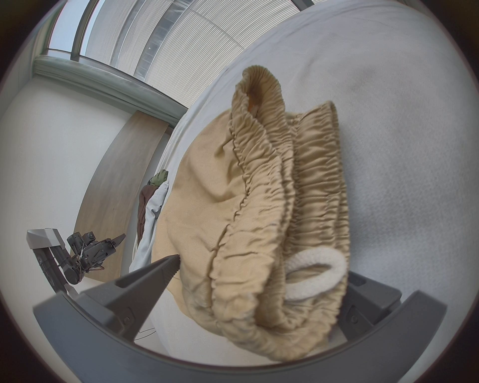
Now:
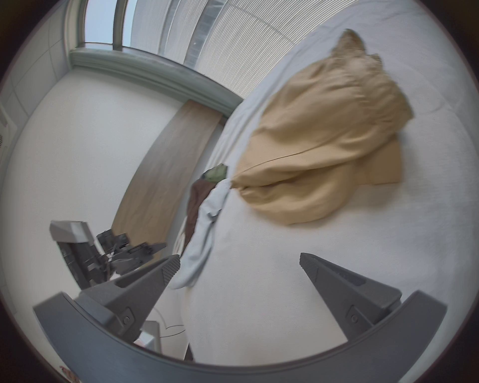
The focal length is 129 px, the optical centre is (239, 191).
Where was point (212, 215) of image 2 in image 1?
[155, 211]
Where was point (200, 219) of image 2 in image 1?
[147, 216]
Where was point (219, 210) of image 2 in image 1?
[160, 206]
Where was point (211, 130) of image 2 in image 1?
[157, 140]
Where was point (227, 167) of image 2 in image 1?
[167, 172]
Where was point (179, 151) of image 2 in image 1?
[128, 162]
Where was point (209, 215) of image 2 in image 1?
[152, 211]
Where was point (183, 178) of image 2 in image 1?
[133, 188]
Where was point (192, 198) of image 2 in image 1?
[141, 203]
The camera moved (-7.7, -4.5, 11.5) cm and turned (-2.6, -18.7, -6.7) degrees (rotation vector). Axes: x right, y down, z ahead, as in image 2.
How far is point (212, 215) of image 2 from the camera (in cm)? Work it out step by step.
In image 1: (155, 211)
Lens distortion: too large to triangulate
Estimated depth ≈ 36.6 cm
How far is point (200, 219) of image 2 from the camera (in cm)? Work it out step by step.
In image 1: (147, 216)
Lens distortion: too large to triangulate
Estimated depth ≈ 37.6 cm
